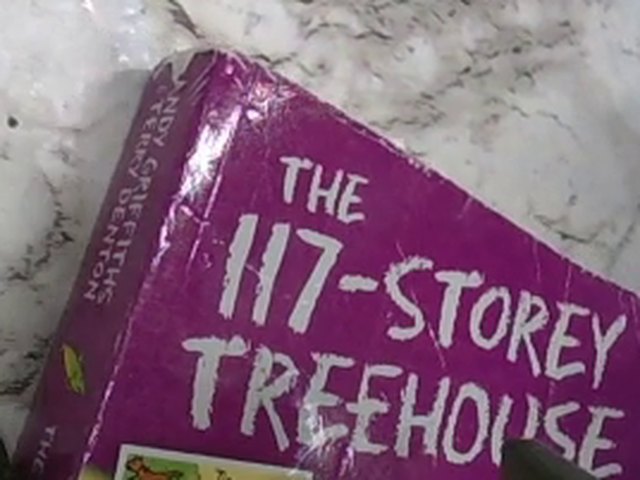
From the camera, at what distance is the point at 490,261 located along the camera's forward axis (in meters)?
0.185

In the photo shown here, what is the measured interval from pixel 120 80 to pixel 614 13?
6.07 inches

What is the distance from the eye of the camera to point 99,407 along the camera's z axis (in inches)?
5.38

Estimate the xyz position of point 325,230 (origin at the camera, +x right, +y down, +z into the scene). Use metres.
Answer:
(0.001, -0.001, 0.162)

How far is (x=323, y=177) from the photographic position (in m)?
0.162

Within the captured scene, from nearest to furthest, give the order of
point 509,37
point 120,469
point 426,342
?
point 120,469, point 426,342, point 509,37

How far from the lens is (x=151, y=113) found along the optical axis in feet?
0.527

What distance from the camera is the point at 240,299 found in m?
0.151

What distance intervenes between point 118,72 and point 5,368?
55 mm

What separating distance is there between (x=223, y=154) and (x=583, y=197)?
0.442 ft

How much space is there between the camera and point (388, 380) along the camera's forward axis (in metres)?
0.170

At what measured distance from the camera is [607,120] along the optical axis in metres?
0.261

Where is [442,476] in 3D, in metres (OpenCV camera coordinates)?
(0.024, 0.046, 0.178)

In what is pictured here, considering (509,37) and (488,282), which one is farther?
(509,37)

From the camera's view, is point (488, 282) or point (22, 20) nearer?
point (22, 20)

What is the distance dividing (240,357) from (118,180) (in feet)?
0.123

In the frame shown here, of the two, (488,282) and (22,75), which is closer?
(22,75)

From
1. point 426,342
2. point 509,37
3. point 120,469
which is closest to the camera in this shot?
point 120,469

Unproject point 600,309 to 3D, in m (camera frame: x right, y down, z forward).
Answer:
(0.061, 0.015, 0.204)

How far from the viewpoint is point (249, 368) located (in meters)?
0.152

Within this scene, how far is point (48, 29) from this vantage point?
0.520 feet

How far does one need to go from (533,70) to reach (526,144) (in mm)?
19

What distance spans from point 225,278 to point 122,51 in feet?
0.154
